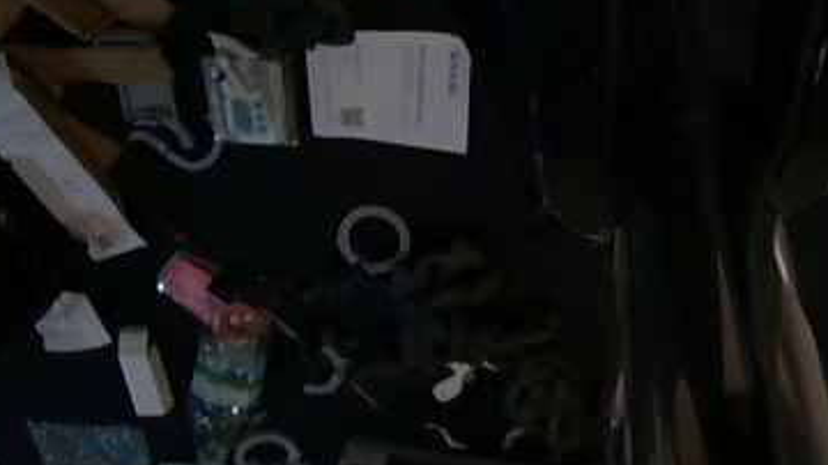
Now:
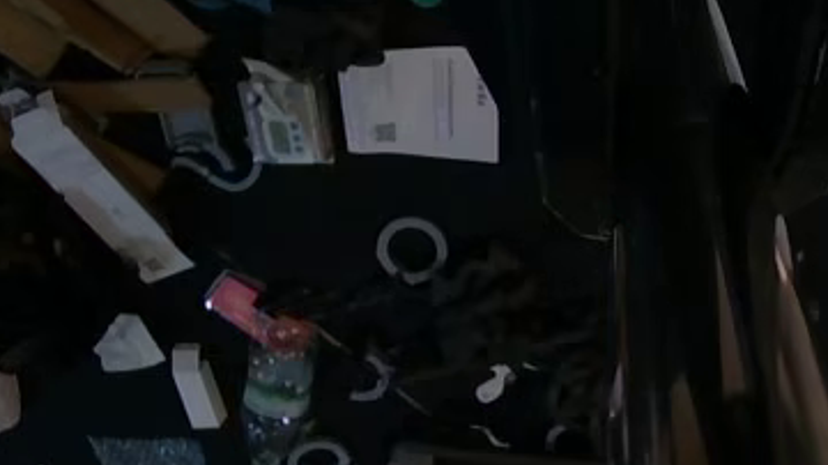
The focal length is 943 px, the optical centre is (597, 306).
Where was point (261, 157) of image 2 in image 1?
[222, 136]
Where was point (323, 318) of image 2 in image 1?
[278, 306]
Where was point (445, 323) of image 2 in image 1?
[404, 315]
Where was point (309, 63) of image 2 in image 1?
[276, 40]
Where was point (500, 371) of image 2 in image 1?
[459, 369]
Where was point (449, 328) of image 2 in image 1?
[408, 320]
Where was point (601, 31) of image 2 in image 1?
on the gripper
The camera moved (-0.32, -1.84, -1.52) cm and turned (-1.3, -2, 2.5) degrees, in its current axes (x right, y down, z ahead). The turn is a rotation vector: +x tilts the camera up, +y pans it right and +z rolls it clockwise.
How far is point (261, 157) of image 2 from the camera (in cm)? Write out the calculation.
Match in image 1: (222, 136)
Lens distortion: small
Corrected for the turn = (222, 136) rotated by (1.3, 2, -2.5) degrees = (251, 132)
Disparity in y = 132 − 157 = -25 px
Pixels from centre = 132 − 306 = -174 px
Depth = (focal length × move down − pixels from centre × move ahead) / disparity = (943 × (-1.84) − (-174) × (-1.52)) / (-25) = (-1735.12 − 264.48) / (-25) = -1999.6 / (-25) = 80.0 cm
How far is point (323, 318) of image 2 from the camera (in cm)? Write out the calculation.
Match in image 1: (278, 306)
Lens distortion: small
Corrected for the turn = (278, 306) rotated by (1.3, 2, -2.5) degrees = (314, 298)
Disparity in y = 298 − 318 = -20 px
Pixels from centre = 298 − 306 = -8 px
Depth = (focal length × move down − pixels from centre × move ahead) / disparity = (943 × (-1.84) − (-8) × (-1.52)) / (-20) = (-1735.12 − 12.16) / (-20) = -1747.28 / (-20) = 87.4 cm
